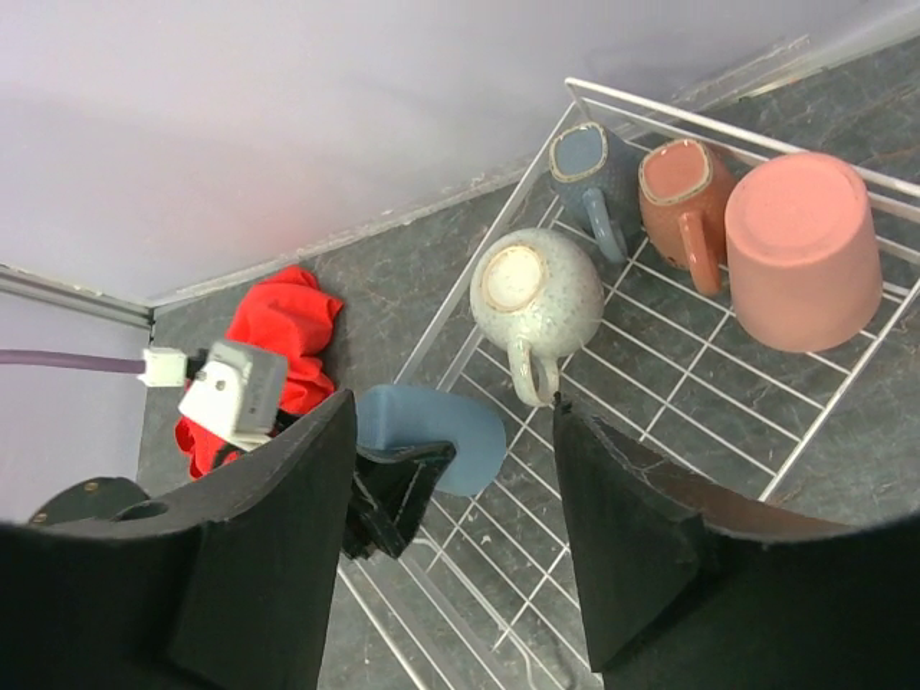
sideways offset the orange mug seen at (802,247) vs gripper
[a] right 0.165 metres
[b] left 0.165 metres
[a] right 0.165 metres

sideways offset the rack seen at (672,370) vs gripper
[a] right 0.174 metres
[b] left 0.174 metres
[a] right 0.174 metres

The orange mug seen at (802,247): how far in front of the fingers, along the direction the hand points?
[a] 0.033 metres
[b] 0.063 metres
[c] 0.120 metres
[c] 0.120 metres

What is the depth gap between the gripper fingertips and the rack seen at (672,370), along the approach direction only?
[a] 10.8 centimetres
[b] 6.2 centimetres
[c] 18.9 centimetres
[c] 18.9 centimetres

